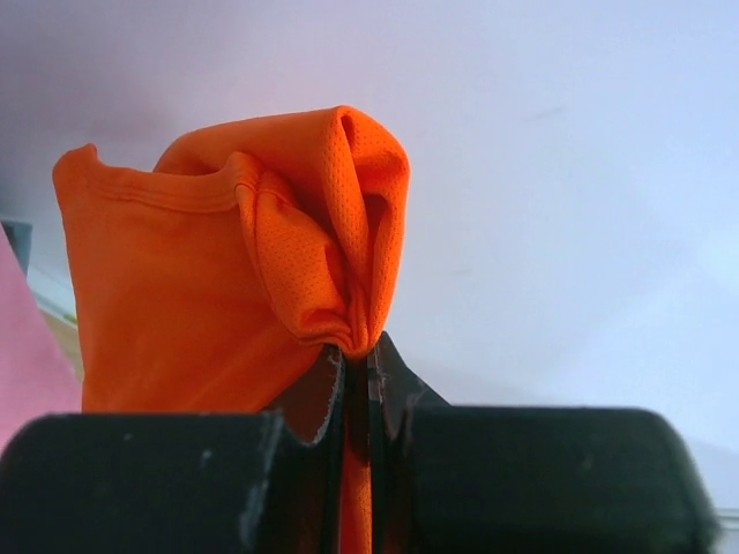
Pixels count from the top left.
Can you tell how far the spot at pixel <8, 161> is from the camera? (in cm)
32.1 centimeters
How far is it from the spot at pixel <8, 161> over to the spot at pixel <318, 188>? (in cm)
31.2 centimeters
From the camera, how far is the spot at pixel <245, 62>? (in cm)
24.4 centimeters
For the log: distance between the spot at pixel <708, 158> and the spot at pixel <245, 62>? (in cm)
29.3 centimeters
